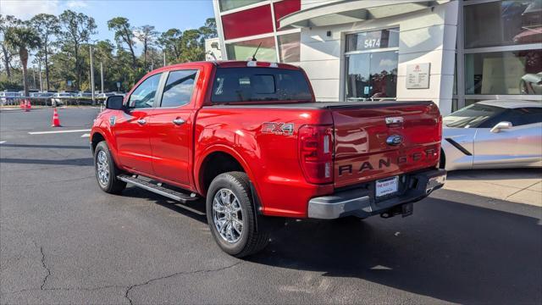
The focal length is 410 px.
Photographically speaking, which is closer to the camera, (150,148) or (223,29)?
(150,148)

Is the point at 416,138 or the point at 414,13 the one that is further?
the point at 414,13

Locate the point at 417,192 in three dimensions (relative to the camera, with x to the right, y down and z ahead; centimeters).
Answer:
(143, 39, 404)

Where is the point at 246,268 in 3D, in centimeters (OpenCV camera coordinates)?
(-22, 107, 381)

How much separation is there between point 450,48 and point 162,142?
30.7 feet

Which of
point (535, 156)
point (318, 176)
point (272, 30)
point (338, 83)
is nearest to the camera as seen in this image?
point (318, 176)

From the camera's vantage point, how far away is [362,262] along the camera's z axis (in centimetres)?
396

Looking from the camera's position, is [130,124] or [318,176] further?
[130,124]

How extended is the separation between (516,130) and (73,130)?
14106 mm

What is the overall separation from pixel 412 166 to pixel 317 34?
37.1 ft

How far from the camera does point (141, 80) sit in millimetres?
5746

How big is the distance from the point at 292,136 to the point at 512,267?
2.47 m

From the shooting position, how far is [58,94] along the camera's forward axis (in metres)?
54.9

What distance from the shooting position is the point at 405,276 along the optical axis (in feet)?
12.0

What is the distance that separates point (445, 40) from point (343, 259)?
364 inches

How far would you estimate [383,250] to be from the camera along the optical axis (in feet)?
13.9

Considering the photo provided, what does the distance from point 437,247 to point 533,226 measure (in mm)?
1592

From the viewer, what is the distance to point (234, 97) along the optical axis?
470cm

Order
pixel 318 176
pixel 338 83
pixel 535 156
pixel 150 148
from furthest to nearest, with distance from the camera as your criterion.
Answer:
pixel 338 83 > pixel 535 156 > pixel 150 148 > pixel 318 176

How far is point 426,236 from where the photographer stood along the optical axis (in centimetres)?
465

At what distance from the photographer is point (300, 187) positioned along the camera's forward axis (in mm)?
3334

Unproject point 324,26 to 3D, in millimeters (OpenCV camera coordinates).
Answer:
(1836, -4294, 14156)

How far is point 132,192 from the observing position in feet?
21.4
